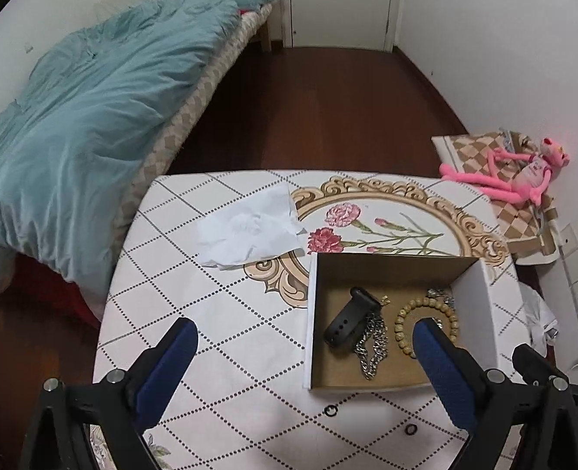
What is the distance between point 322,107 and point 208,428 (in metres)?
1.368

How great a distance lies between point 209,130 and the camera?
3.864 ft

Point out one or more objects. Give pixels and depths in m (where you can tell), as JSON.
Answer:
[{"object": "cardboard box", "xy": [473, 309], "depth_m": 0.219}, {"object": "silver chain", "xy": [371, 349]}, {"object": "black watch band", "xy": [348, 318]}, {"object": "blue duvet", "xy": [67, 139]}, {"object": "wooden bead bracelet", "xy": [404, 323]}]

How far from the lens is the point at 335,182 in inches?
14.51

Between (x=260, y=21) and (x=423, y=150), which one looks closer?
(x=423, y=150)

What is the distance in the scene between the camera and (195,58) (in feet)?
1.738

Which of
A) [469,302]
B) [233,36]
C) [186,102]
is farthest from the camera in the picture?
[233,36]

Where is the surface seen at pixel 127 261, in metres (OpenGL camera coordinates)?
(-0.222, -0.034, -0.318)

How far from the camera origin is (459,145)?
73.5 cm

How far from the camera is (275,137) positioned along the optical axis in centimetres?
111.8

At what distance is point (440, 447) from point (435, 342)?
226 millimetres

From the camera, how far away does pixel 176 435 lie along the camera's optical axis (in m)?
0.203

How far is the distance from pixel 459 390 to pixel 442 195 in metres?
0.355

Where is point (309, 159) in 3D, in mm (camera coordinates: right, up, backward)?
(81, 301, -1034)

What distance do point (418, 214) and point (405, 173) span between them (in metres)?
0.744

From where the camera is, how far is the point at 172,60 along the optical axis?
0.471 m

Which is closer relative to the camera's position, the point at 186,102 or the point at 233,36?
the point at 186,102

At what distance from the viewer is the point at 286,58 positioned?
5.467 ft
